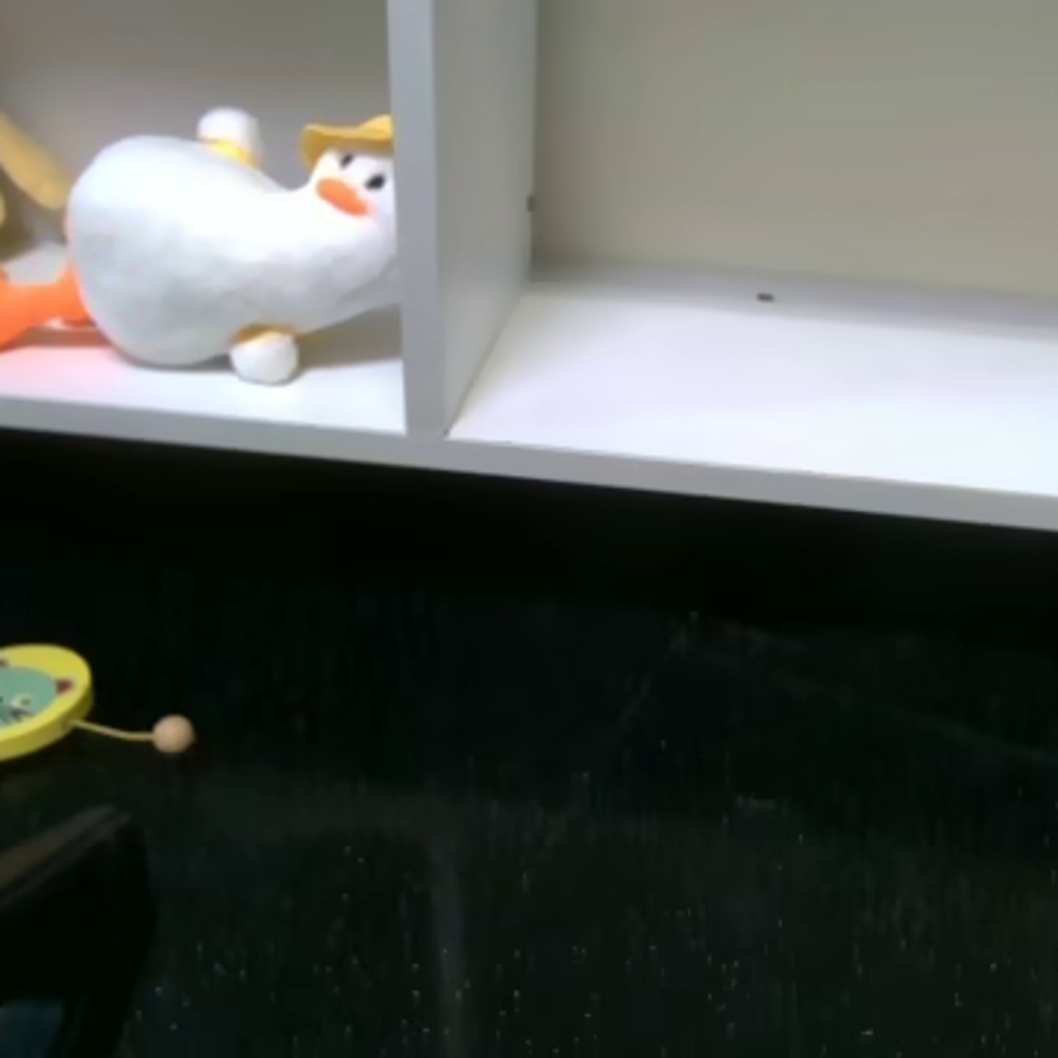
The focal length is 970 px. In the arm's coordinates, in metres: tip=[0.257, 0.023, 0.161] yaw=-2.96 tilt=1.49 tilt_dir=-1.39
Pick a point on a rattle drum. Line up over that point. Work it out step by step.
Rattle drum: pixel (1, 700)
Spot straight below the gripper: below the picture
Gap right in the picture ≈ -0.194 m
Gap up in the picture ≈ 0.159 m
Picture right, in the arm's axes = (cos(yaw), sin(yaw)) = (cos(-2.96), sin(-2.96)) = (-0.984, -0.181)
Picture up, in the arm's axes = (-sin(yaw), cos(yaw)) = (0.181, -0.984)
Move = gap right · picture right + gap up · picture up = -0.194 · (-0.984, -0.181) + 0.159 · (0.181, -0.984) = (0.220, -0.121) m
Goal = tip + move = (0.257, 0.023) + (0.220, -0.121) = (0.477, -0.098) m
Length of the move = √(0.220² + (-0.121)²) = 0.251 m
Lined up already (within 0.02 m)? 0.251 ≥ 0.02, so no
